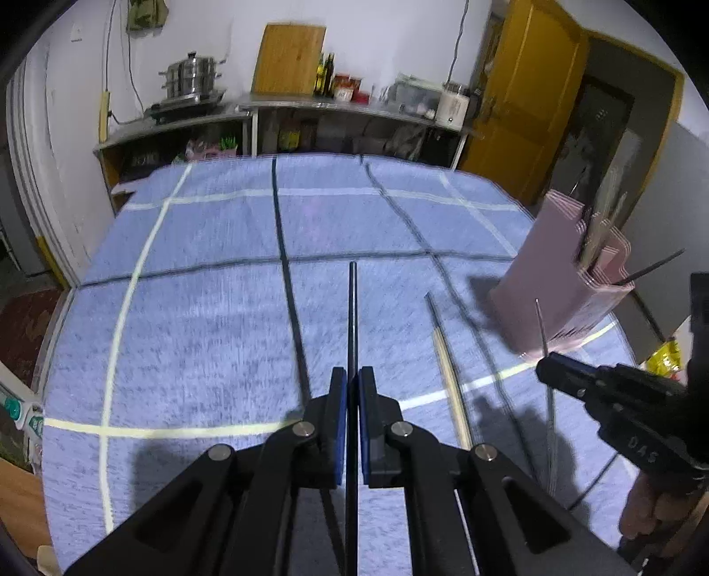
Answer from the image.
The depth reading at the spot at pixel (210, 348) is 18.8 cm.
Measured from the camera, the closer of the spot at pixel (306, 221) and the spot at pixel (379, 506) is the spot at pixel (379, 506).
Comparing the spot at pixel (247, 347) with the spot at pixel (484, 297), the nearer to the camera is the spot at pixel (247, 347).
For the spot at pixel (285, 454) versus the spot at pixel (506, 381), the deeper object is the spot at pixel (506, 381).
